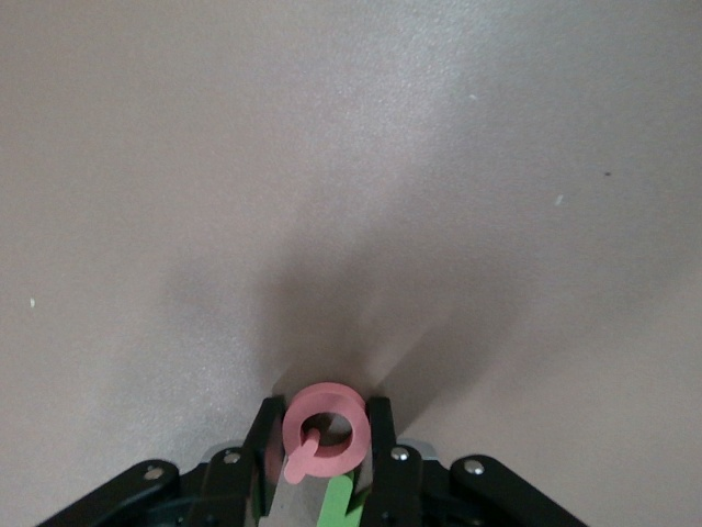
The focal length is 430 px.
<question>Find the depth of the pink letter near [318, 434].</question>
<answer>Somewhere near 15.7 cm.</answer>
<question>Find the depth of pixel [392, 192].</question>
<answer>Somewhere near 14.7 cm.</answer>
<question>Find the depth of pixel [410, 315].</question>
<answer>Somewhere near 15.2 cm.</answer>
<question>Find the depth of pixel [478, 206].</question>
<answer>Somewhere near 14.6 cm.</answer>
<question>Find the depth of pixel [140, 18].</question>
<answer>Somewhere near 14.2 cm.</answer>
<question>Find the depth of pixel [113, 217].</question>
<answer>Somewhere near 15.2 cm.</answer>
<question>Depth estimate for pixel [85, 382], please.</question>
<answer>Roughly 16.2 cm from the viewpoint.</answer>
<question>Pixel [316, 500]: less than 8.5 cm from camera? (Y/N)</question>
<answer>N</answer>
